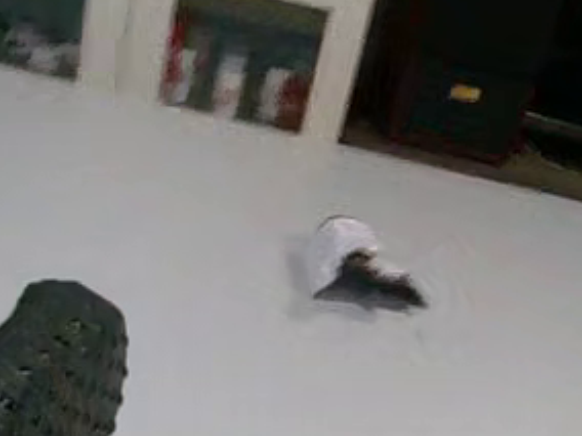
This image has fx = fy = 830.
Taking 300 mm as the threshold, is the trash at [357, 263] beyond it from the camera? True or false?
true
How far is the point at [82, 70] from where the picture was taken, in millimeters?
1238 mm
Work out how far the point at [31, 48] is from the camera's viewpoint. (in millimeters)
1247 mm
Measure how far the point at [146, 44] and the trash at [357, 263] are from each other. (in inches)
33.1 in
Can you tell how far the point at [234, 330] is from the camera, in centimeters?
42.9 cm
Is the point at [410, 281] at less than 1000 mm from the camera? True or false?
true
